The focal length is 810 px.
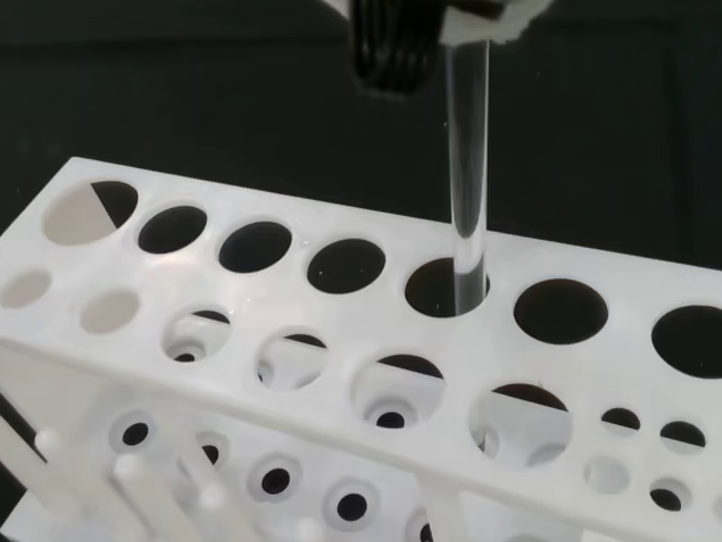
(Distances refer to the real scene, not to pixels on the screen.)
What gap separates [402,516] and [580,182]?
0.167 m

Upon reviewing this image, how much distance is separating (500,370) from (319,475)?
107 mm

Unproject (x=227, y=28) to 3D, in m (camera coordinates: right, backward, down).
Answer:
(-0.079, -0.480, -0.143)

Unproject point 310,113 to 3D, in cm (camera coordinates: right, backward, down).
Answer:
(-2.6, -41.2, -8.0)

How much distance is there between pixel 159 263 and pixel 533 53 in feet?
0.840

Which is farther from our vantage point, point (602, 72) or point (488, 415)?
point (602, 72)

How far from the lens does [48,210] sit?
10.06 inches

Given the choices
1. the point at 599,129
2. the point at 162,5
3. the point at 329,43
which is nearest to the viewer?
the point at 599,129

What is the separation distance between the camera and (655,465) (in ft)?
0.546

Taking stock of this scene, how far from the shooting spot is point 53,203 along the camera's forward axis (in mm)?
257

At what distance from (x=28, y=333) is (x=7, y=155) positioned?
0.814 ft

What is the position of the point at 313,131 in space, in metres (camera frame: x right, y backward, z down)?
(-0.024, -0.401, -0.069)

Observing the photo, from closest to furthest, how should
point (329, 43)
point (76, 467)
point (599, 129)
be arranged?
point (76, 467), point (599, 129), point (329, 43)

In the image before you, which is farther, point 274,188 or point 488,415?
point 274,188

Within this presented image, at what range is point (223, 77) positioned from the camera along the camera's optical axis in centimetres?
44.7

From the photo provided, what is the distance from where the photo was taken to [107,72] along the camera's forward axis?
47.1cm

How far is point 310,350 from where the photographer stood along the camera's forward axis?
308 mm

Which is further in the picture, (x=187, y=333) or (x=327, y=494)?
(x=187, y=333)

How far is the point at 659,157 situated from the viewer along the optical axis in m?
0.349

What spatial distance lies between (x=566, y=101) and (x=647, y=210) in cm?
7.8

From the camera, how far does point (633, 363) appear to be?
0.182 metres

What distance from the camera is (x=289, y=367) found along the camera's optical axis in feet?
1.000
